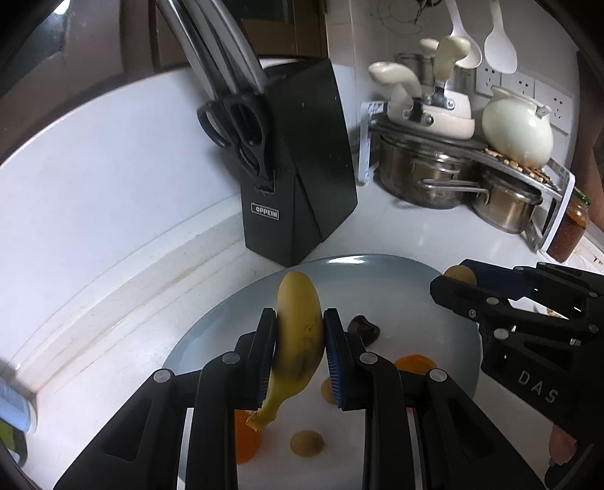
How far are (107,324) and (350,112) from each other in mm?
548

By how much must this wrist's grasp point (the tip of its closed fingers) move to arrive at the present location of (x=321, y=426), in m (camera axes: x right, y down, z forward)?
(0.017, 0.096, 0.012)

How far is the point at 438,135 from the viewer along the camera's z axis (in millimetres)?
290

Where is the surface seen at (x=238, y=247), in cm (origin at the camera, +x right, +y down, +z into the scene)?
(-8.5, -1.3, 31.7)

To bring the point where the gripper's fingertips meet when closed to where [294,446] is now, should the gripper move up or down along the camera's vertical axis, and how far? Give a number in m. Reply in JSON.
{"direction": "down", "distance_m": 0.096}

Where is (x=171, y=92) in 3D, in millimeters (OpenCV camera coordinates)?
(-137, -174, 174)

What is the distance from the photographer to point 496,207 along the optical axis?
0.301m

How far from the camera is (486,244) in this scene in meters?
0.288

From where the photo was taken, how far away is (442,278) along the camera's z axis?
12.0cm

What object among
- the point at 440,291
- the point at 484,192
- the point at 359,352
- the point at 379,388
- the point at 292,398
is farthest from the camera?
the point at 484,192

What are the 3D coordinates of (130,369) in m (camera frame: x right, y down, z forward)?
(-0.182, 0.123, 0.179)

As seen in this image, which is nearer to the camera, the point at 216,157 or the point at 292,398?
the point at 292,398

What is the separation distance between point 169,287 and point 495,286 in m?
0.337

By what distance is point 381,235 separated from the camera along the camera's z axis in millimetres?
319

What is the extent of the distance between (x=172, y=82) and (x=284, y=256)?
0.243 m

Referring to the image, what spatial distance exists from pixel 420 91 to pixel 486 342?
1.112 ft

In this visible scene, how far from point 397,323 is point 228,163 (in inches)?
10.77

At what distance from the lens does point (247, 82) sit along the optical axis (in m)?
0.139

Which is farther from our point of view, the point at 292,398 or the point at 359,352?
the point at 292,398

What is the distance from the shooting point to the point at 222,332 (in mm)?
203

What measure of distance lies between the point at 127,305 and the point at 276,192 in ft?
0.756

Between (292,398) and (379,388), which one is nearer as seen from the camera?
(379,388)

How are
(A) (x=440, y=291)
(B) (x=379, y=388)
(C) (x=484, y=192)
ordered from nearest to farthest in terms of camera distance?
(B) (x=379, y=388)
(A) (x=440, y=291)
(C) (x=484, y=192)

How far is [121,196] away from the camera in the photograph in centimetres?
19.0

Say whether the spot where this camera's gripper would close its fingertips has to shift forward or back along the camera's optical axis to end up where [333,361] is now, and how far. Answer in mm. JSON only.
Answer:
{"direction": "back", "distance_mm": 49}

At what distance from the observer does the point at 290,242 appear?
0.254m

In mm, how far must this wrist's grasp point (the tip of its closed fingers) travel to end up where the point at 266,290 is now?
106
